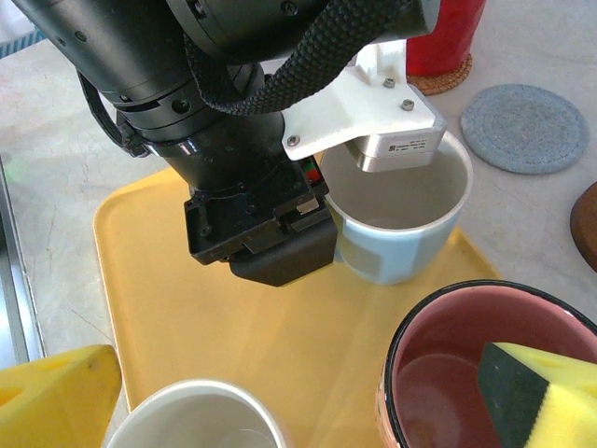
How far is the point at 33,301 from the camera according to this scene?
12.36 inches

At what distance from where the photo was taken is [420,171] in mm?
230

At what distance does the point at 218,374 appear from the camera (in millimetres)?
260

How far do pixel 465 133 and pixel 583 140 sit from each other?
95mm

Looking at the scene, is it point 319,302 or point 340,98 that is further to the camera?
point 319,302

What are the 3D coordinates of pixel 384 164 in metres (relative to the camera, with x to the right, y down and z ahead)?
(0.044, -0.029, 0.177)

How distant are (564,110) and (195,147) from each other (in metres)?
0.35

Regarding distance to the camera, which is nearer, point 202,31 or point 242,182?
point 202,31

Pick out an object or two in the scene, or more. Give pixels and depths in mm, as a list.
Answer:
- pink cup (449, 373): 234 mm
- white cup (201, 420): 196 mm
- pale blue cup (395, 210): 273 mm
- yellow tray (186, 308): 289 mm

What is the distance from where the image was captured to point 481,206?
0.989 ft

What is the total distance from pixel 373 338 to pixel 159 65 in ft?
0.71

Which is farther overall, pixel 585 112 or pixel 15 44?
pixel 15 44

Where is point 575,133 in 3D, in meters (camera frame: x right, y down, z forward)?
(0.246, -0.081, 0.318)

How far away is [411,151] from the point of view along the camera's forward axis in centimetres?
17.3

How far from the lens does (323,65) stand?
89 millimetres

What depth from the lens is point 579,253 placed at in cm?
27.0

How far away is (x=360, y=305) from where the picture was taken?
0.890 ft

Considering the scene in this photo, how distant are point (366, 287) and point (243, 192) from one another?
0.15 m
